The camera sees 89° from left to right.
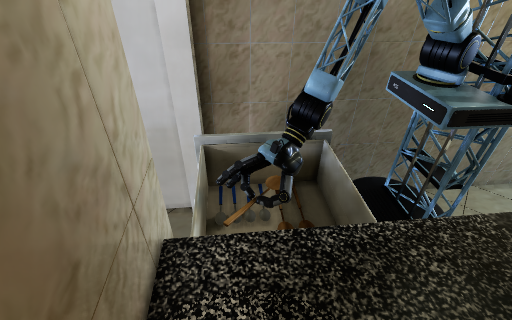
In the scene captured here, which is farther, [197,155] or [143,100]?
[143,100]

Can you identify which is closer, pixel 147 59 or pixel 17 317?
pixel 17 317

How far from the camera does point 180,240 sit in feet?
1.667

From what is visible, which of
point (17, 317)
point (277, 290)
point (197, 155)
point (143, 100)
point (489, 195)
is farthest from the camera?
point (489, 195)

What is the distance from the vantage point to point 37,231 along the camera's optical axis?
0.188m

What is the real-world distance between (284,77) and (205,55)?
0.408 meters

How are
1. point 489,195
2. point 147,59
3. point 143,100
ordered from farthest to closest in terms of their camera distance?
point 489,195 > point 143,100 > point 147,59

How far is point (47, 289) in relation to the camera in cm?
19.6

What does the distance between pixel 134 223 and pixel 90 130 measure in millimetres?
162

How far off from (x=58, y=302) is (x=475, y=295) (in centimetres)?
57.4

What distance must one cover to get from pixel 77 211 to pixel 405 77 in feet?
3.678

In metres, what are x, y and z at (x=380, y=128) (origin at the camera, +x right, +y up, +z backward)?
(0.763, 0.193, -1.603)

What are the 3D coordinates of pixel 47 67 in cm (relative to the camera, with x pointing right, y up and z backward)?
(-16.5, 7.3, -20.7)

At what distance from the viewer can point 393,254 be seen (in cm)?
49.0

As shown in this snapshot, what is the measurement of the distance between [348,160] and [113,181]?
5.289ft

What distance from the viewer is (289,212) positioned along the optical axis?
908 millimetres

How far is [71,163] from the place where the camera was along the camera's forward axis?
23.3 centimetres

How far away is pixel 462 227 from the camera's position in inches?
21.47

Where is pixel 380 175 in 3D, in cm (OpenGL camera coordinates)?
(87.5, -10.9, -183.7)

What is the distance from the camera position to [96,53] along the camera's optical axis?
289 millimetres

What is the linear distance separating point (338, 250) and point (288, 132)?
0.989ft

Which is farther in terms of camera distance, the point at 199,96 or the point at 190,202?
the point at 190,202

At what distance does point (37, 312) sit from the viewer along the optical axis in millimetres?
185
